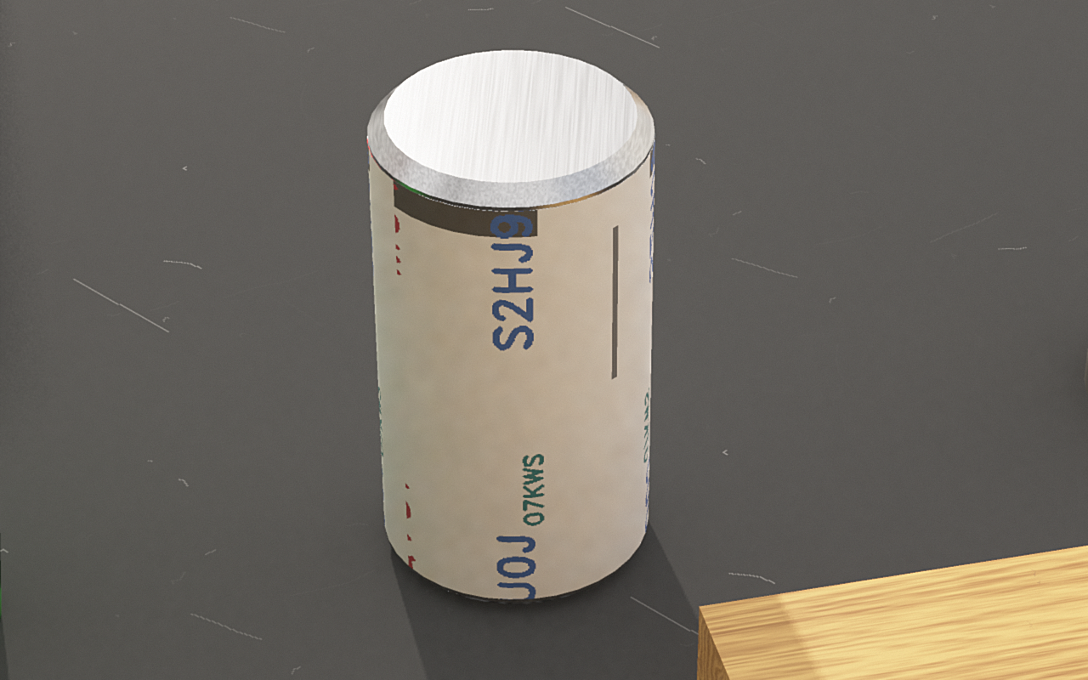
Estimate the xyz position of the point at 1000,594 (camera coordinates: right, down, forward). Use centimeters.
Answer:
(10.0, 5.6, 68.5)

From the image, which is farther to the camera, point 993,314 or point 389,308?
point 993,314

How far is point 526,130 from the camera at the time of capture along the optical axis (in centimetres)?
70.9

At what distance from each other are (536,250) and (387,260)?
4.0cm

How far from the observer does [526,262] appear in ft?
2.291

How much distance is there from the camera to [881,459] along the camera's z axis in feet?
2.650

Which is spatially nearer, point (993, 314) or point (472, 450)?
point (472, 450)

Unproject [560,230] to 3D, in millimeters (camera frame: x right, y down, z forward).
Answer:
(4, -24, 696)

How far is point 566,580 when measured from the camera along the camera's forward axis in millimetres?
755

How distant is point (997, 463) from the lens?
80.6 centimetres

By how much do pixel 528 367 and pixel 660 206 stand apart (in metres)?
0.199

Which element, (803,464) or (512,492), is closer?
(512,492)

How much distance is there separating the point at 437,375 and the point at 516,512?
41 millimetres

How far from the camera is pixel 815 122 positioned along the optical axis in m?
0.943

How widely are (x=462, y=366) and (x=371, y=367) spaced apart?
128mm

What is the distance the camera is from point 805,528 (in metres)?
0.785

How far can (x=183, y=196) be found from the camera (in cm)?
91.2
